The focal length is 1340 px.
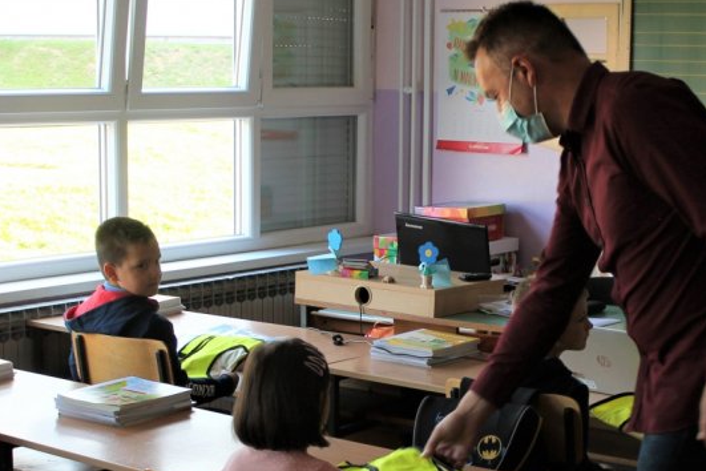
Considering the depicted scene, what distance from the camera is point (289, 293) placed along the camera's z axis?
6327 millimetres

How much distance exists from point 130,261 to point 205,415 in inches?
34.9

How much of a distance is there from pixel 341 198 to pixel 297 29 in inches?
36.8

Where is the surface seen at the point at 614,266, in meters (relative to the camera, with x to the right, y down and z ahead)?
(0.46, 0.06, 2.38)

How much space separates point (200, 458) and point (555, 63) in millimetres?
1418

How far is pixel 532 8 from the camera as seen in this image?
96.8 inches

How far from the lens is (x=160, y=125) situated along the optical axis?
6.14 meters

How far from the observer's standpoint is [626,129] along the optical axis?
2.24 m

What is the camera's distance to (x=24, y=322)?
5.20 metres

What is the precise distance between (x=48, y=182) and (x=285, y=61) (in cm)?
150

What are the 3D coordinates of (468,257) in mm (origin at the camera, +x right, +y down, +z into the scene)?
(456, 87, 5288)

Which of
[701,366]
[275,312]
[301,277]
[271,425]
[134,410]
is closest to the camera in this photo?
[701,366]

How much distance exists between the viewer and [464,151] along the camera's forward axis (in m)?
6.68

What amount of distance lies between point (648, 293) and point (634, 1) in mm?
3849

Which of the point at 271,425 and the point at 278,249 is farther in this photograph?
the point at 278,249

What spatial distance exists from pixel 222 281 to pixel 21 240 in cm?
91

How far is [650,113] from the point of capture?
2.22 metres

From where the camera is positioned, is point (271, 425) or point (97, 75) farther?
point (97, 75)

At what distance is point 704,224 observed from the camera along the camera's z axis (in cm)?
212

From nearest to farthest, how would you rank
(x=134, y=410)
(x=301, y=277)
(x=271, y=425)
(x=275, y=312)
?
(x=271, y=425)
(x=134, y=410)
(x=301, y=277)
(x=275, y=312)

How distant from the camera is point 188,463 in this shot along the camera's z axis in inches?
128

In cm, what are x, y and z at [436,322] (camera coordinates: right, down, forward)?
(31, 32, 491)

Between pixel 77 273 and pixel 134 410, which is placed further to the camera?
pixel 77 273
